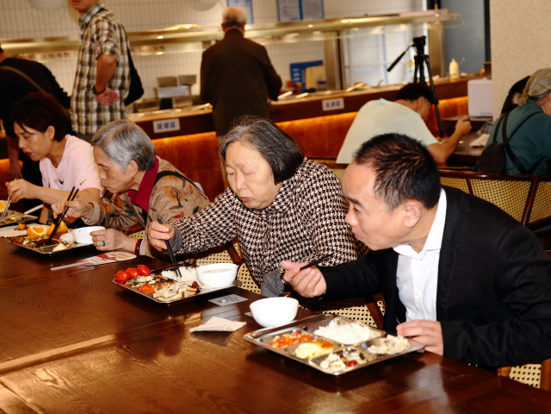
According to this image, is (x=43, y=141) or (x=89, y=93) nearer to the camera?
(x=43, y=141)

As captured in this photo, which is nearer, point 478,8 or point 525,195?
point 525,195

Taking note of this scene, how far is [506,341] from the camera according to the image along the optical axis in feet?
4.48

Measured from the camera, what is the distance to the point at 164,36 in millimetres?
5769

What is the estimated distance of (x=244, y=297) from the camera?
71.0 inches

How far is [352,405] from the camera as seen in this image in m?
1.11

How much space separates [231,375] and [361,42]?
28.5ft

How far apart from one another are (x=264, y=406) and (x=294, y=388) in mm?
82

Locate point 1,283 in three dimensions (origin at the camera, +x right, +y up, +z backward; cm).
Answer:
(-94, -26, -215)

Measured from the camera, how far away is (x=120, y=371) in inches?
53.1

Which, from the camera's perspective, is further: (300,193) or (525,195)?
(525,195)

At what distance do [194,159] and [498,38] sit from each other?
273 centimetres

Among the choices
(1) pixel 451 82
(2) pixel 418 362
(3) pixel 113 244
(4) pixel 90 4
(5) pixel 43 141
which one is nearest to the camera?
(2) pixel 418 362

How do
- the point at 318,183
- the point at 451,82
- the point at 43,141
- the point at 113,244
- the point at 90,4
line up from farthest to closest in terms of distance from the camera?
the point at 451,82, the point at 90,4, the point at 43,141, the point at 113,244, the point at 318,183

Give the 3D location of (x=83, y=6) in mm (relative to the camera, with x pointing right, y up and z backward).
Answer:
(-1265, 1316, -4118)

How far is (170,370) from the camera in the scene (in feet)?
4.37

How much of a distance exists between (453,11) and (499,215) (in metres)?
9.13

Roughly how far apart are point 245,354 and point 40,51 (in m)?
4.76

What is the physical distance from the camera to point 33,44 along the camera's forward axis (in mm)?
5327

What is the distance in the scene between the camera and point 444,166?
4110mm

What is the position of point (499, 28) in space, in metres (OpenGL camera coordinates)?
(1.62, 1.29, -4.49)

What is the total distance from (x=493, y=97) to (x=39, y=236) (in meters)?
3.40

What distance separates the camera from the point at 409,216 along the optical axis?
1.44m
